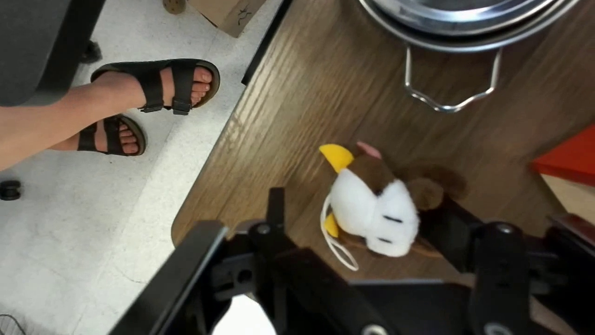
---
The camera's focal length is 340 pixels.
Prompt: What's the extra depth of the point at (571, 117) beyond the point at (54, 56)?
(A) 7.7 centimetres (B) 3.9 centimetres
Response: B

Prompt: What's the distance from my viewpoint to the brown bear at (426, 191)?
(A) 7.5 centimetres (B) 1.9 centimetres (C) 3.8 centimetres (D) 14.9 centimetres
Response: D

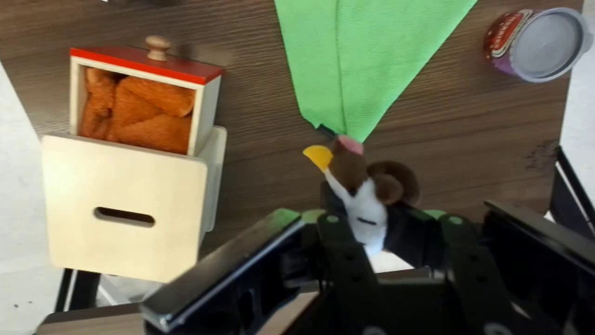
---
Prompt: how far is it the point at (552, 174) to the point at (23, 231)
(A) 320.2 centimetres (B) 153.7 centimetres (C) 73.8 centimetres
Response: B

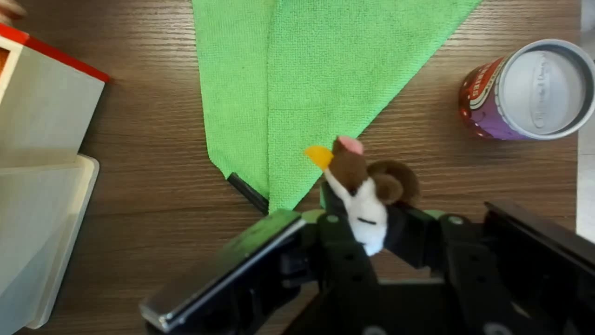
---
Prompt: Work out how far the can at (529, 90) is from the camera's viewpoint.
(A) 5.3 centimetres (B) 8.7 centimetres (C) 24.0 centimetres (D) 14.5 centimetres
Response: C

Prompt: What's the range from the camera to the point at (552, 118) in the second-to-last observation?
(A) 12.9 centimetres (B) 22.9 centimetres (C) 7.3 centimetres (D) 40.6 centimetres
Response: D

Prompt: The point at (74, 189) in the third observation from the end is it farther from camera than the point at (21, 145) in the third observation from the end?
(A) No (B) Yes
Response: B

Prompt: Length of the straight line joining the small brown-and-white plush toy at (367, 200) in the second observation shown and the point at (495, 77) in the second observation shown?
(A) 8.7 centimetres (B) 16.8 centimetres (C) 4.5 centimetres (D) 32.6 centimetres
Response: D

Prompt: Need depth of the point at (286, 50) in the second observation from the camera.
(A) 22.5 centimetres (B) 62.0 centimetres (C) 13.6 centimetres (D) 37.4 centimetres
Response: D

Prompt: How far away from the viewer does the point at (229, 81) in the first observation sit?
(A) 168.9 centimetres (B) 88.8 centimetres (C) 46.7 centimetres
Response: B

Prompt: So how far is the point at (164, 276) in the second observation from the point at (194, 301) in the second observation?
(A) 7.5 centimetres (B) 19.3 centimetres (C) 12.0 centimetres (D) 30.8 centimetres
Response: D

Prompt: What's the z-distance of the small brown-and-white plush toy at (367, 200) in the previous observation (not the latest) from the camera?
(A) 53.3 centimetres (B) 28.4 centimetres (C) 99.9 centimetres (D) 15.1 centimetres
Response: D

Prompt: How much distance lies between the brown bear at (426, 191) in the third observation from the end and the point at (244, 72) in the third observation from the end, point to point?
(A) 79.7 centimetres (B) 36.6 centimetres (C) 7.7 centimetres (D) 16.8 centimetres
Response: A

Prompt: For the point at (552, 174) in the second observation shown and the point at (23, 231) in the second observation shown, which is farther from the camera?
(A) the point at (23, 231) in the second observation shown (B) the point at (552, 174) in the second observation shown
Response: A

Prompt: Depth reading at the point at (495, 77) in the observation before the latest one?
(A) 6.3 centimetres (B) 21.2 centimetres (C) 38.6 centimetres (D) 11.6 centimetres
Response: C

